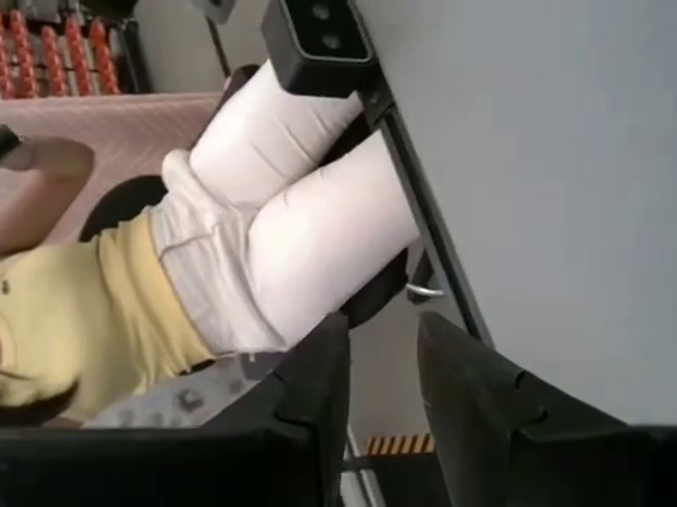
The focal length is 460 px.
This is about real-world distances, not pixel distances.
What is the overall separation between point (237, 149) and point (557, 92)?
0.563 metres

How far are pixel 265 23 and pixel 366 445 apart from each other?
173.8cm

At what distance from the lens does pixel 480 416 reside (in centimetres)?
6.8

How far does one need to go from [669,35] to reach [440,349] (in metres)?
0.129

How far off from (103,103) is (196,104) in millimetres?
354

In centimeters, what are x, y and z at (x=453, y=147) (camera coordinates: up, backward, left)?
(4.8, -20.6, -5.2)

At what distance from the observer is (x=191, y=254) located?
0.696 meters

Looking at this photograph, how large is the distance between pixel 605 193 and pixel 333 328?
12.1 centimetres

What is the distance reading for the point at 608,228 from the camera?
6.20 inches

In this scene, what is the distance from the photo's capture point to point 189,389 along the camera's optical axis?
145.0cm

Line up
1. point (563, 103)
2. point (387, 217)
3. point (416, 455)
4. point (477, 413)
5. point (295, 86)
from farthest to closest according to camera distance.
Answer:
point (416, 455) > point (387, 217) > point (295, 86) > point (563, 103) > point (477, 413)

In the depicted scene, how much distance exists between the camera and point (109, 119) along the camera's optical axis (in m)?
1.689

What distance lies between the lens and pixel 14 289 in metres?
0.624

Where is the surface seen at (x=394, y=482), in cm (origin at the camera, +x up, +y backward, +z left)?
(-82.8, -162.4, -20.1)

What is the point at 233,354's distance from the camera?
0.750 m

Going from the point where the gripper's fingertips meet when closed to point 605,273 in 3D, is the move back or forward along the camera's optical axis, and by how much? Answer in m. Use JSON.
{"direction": "forward", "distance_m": 0.051}

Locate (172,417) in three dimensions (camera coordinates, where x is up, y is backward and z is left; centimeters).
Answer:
(-51.2, -140.4, 51.6)

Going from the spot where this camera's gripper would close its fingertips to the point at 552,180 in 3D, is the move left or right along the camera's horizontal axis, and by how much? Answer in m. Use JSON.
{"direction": "right", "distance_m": 0.070}

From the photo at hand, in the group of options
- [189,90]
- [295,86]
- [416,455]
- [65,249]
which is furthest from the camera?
[189,90]

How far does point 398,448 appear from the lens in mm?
1595

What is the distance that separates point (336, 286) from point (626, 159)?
1.676ft

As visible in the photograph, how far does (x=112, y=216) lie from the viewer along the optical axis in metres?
0.797

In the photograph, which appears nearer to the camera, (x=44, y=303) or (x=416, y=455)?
(x=44, y=303)

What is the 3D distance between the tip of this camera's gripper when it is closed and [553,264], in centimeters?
9.9

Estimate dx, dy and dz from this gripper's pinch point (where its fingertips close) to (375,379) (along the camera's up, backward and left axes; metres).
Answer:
(-0.445, -1.554, -0.127)

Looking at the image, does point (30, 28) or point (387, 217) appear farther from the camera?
point (30, 28)
